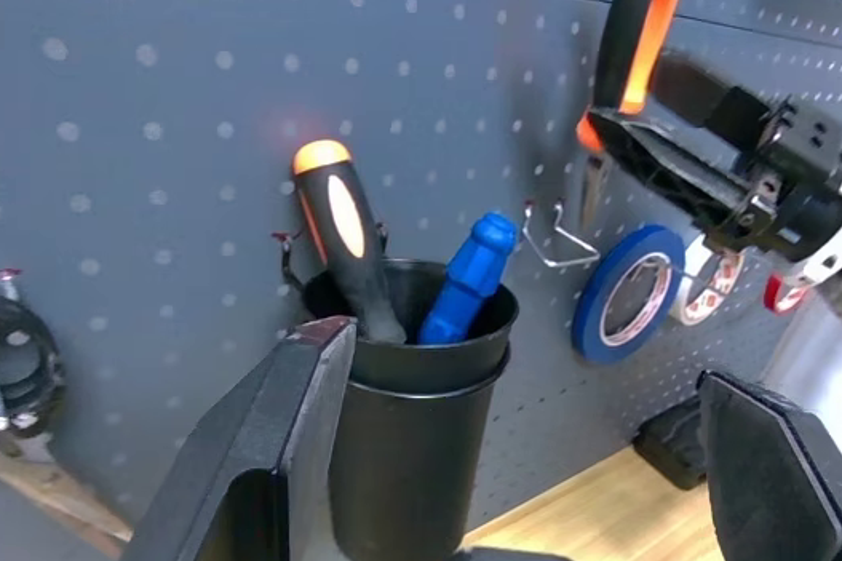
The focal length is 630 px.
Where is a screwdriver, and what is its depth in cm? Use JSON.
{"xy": [334, 205], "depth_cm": 24.1}
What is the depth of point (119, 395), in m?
0.26
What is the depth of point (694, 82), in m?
0.32
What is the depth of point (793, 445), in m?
0.10
